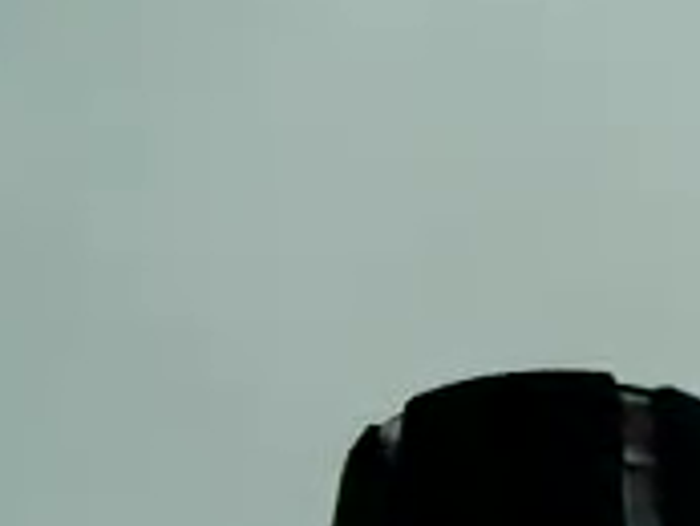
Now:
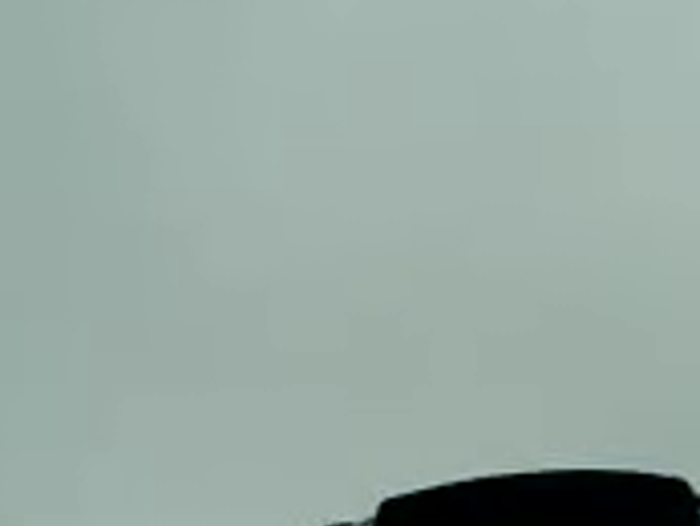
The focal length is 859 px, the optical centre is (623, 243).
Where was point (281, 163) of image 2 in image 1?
[318, 182]
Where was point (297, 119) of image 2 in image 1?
[329, 145]
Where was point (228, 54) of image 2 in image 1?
[265, 92]
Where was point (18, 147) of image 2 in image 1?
[88, 176]
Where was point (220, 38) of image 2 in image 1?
[257, 78]
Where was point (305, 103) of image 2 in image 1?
[335, 131]
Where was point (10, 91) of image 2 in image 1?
[74, 128]
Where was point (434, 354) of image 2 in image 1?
[452, 330]
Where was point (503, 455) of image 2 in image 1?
hidden
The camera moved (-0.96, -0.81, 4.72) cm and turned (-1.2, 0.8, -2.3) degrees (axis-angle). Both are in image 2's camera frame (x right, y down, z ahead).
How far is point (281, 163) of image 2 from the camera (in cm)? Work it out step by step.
In image 1: (318, 182)
Lens distortion: too large to triangulate
Depth by eye: about 23.2 cm
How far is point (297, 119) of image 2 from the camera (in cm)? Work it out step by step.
In image 1: (329, 145)
Lens distortion: too large to triangulate
Depth by eye: about 24.5 cm
